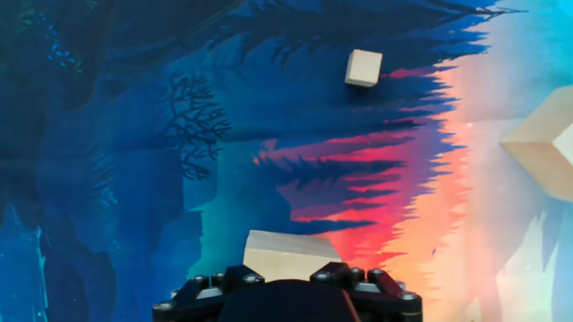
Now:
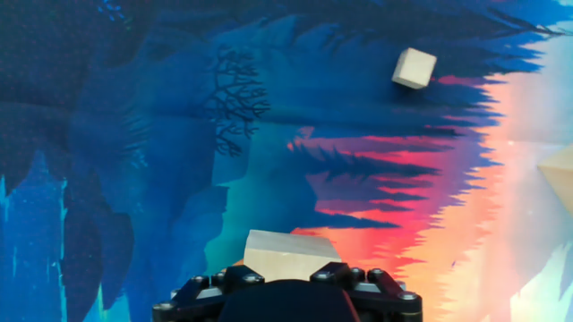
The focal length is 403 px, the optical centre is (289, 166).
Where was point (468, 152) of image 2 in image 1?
[429, 140]
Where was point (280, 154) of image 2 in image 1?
[247, 170]
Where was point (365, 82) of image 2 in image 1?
[319, 88]
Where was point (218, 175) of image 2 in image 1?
[189, 201]
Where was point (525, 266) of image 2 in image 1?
[504, 242]
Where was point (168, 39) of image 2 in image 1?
[120, 75]
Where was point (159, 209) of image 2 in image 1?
[136, 243]
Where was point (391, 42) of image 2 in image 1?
[338, 45]
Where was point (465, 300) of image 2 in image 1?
[451, 285]
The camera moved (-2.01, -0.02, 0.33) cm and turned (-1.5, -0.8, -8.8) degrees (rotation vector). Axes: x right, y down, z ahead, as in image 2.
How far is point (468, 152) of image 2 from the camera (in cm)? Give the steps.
Match in image 1: (429, 140)
Lens distortion: small
Corrected for the turn = (429, 140) rotated by (1.5, 0.8, 8.8) degrees = (439, 152)
Shift in x = 439 - 468 = -29 px
Pixels from centre = 439 - 289 = 150 px
Depth = (focal length * move right - pixels from centre * move ahead) / shift = (403 * (-2.01) - 150 * 0.33) / (-29) = (-810.03 - 49.5) / (-29) = -859.53 / (-29) = 29.6 cm
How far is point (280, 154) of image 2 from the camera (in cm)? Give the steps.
Match in image 1: (247, 170)
Lens distortion: small
Corrected for the turn = (247, 170) rotated by (1.5, 0.8, 8.8) degrees = (253, 153)
Shift in x = 253 - 280 = -27 px
Pixels from centre = 253 - 289 = -36 px
Depth = (focal length * move right - pixels from centre * move ahead) / shift = (403 * (-2.01) - (-36) * 0.33) / (-27) = (-810.03 - (-11.88)) / (-27) = -798.15 / (-27) = 29.6 cm
